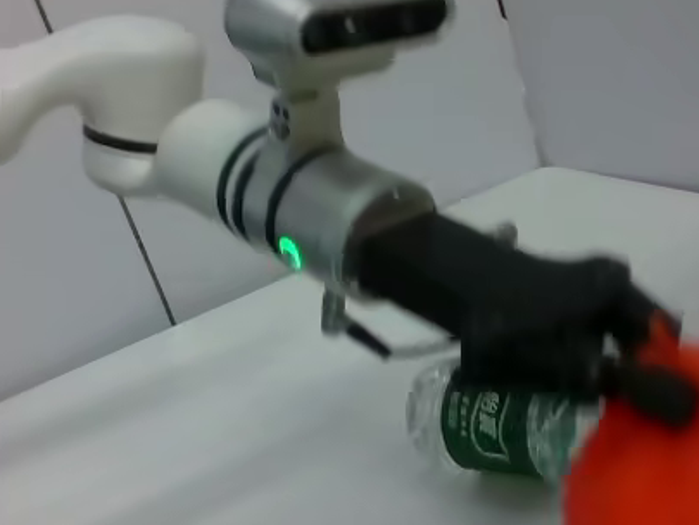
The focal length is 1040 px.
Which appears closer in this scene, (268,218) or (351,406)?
(268,218)

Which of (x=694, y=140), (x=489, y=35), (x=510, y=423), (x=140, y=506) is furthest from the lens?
(x=489, y=35)

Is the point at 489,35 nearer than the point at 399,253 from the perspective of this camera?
No

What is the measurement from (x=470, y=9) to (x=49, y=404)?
53.2cm

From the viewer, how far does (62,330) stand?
941mm

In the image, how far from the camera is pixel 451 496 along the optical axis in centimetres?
55.5

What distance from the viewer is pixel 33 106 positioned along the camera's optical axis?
0.534 metres

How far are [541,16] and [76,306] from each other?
498mm

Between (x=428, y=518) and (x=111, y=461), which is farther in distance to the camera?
(x=111, y=461)

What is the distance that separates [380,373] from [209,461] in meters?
0.132

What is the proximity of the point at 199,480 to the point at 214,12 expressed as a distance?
1.466 feet

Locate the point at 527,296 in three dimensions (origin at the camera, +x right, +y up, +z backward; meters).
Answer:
(0.070, -0.013, -0.406)

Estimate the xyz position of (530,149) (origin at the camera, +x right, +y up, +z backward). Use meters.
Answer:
(0.186, 0.116, -1.069)

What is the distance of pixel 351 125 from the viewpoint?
99.8cm

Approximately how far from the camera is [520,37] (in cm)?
101.7

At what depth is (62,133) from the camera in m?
0.908

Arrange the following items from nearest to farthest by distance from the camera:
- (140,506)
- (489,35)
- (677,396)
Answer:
(677,396)
(140,506)
(489,35)

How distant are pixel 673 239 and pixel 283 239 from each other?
1.350 feet

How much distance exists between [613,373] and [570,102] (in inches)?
25.29

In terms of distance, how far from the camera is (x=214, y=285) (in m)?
0.990

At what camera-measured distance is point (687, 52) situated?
80.4cm

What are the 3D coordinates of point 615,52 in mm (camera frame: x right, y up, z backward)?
(226, 178, -888)

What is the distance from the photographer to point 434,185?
3.420 feet
